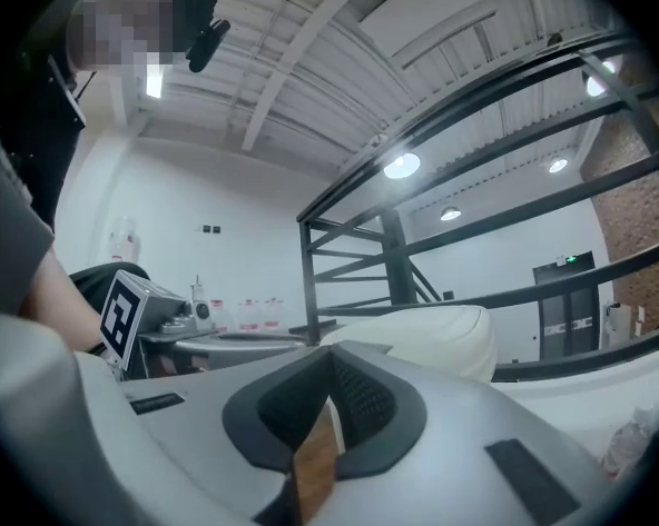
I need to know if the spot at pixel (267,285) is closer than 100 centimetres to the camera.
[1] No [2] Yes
[1] No
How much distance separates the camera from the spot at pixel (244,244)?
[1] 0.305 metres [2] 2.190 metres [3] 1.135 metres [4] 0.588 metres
[2] 2.190 metres
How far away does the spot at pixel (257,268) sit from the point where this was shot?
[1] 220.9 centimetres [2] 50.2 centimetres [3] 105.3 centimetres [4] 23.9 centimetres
[1] 220.9 centimetres
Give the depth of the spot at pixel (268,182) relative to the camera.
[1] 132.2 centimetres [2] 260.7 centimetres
[2] 260.7 centimetres
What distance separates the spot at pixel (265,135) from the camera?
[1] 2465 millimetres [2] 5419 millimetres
[1] 2465 millimetres
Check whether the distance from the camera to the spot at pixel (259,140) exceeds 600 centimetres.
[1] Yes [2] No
[2] No
